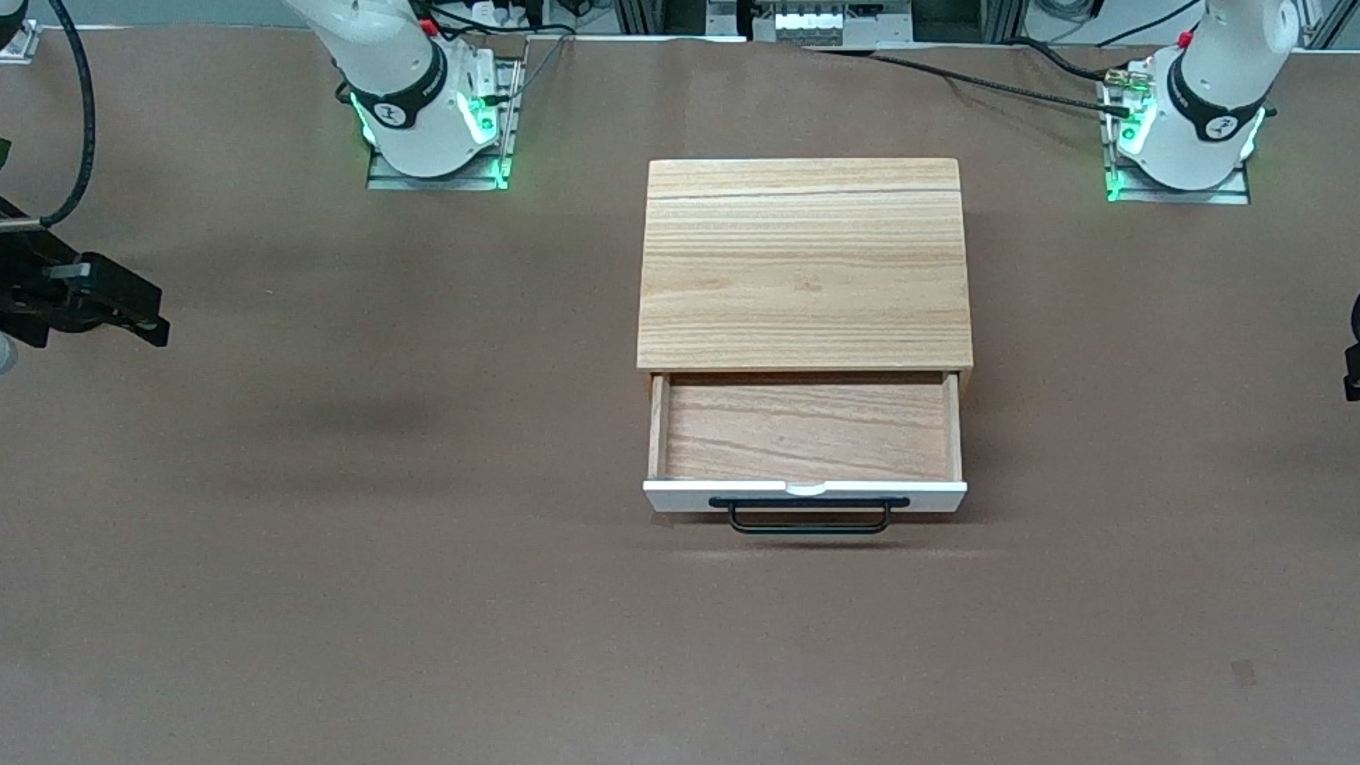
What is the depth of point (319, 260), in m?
1.230
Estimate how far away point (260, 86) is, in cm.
132.0
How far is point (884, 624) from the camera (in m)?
1.067
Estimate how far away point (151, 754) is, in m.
1.020
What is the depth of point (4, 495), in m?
1.124
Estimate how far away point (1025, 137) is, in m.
1.289
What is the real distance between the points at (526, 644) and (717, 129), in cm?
75.3
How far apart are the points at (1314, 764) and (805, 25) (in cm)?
194.7
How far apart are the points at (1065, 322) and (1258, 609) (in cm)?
42.6
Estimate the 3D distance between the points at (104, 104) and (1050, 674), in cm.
152.4
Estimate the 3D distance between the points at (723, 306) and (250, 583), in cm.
66.1
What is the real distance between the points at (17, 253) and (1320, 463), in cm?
127.9
